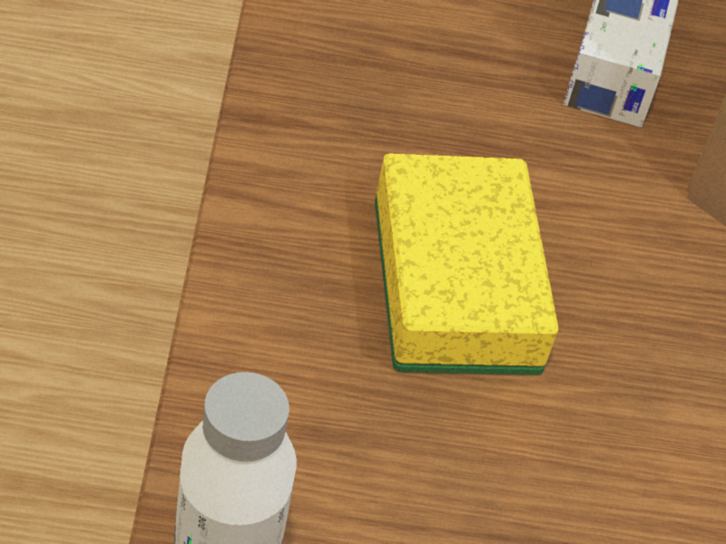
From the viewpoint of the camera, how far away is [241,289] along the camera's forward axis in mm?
772

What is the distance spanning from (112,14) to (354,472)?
1260 mm

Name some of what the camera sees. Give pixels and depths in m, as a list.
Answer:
- sponge (463,266): 0.755 m

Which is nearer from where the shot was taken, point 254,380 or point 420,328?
point 254,380

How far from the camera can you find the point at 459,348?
74.2 cm

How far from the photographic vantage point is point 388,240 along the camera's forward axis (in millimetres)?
774

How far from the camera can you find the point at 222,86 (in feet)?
6.01

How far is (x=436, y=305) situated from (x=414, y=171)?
81 mm

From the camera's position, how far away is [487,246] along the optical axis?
76.5 cm

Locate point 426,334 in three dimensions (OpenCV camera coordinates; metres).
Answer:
(0.028, 0.027, 0.732)

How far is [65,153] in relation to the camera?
5.695 ft

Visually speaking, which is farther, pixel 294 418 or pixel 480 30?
pixel 480 30

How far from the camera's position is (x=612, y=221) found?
2.733 feet

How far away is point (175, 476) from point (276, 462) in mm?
110

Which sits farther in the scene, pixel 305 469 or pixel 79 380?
pixel 79 380

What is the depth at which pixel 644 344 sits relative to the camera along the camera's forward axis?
0.78m

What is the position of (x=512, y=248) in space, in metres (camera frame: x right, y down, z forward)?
(0.068, -0.011, 0.766)

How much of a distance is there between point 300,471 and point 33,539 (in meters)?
0.78
